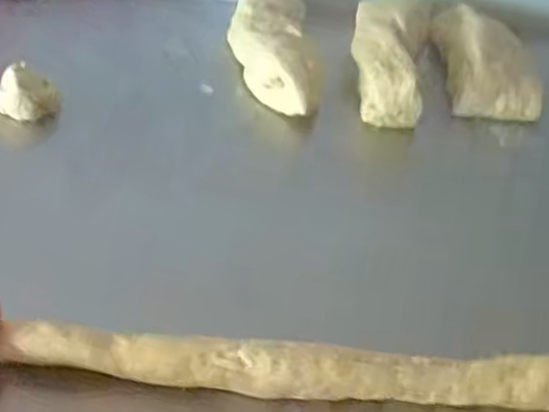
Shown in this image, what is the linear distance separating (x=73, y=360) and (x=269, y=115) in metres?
0.340

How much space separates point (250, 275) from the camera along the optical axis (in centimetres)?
71.0

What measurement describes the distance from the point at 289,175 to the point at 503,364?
0.315 m

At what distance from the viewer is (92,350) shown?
0.425 meters

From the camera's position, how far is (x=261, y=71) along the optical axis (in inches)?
27.68

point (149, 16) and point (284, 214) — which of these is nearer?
point (284, 214)

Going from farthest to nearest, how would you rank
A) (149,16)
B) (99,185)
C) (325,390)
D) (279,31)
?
(149,16), (279,31), (99,185), (325,390)

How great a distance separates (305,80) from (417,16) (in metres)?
0.184

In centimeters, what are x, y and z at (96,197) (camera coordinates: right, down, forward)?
(-15.7, -0.7, 63.3)

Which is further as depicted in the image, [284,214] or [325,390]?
[284,214]

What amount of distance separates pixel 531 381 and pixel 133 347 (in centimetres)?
24.4

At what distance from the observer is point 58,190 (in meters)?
0.629

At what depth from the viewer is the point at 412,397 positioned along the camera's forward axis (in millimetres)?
443

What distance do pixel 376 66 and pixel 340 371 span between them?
343 millimetres

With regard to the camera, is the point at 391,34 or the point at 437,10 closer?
the point at 391,34

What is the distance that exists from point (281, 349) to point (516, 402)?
148 mm

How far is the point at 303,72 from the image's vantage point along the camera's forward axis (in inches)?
27.12

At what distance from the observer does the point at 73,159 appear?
0.645 meters

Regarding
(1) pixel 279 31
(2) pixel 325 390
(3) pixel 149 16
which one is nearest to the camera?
(2) pixel 325 390

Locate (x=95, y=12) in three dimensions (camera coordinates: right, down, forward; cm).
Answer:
(-19.7, -21.3, 79.4)

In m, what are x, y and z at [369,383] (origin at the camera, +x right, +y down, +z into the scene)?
(0.058, 0.108, 0.435)

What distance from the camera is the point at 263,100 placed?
0.697 meters

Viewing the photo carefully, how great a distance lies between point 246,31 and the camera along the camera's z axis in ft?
2.409
